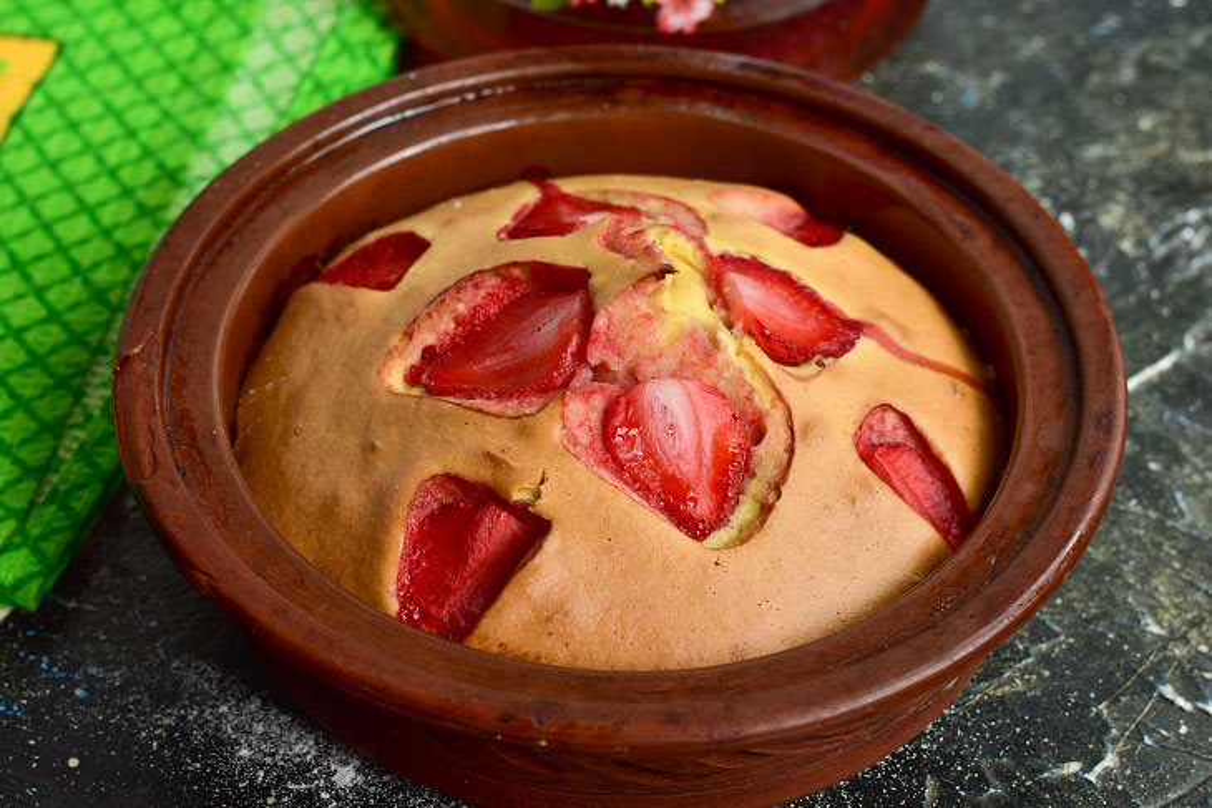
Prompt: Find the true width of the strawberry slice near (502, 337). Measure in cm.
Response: approximately 3.4 cm

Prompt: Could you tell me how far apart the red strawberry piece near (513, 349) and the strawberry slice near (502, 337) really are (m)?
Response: approximately 0.006 m

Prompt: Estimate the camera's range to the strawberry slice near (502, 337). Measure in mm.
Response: approximately 472 mm

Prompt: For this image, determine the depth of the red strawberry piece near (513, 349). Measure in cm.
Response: approximately 46.8 cm

